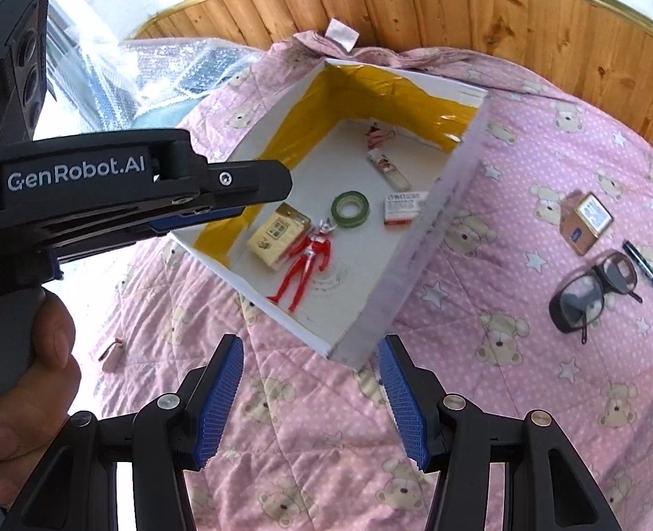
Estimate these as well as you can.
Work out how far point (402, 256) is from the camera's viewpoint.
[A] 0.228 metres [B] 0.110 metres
A
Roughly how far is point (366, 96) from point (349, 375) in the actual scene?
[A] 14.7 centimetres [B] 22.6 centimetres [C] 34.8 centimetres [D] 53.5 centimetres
C
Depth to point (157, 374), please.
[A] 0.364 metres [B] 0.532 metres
A
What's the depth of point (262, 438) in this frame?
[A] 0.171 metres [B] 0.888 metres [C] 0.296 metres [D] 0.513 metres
C
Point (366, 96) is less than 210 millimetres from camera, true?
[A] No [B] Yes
A
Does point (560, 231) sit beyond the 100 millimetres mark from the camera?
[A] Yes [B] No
A
